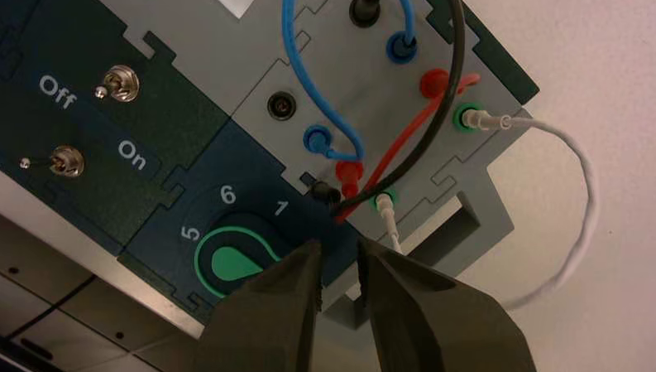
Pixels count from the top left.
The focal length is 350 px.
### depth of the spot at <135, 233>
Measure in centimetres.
Approx. 19.3 cm

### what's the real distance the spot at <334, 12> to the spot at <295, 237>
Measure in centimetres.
Approx. 11.2 cm

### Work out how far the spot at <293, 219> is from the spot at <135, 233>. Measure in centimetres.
Approx. 9.0 cm

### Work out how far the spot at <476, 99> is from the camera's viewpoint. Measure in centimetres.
Approx. 16.6 cm

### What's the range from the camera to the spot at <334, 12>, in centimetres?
Approx. 15.7 cm

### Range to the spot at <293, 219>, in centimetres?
Approx. 18.7 cm

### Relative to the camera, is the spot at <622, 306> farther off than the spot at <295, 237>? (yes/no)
Yes

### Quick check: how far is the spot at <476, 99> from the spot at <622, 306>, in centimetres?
Approx. 26.0 cm

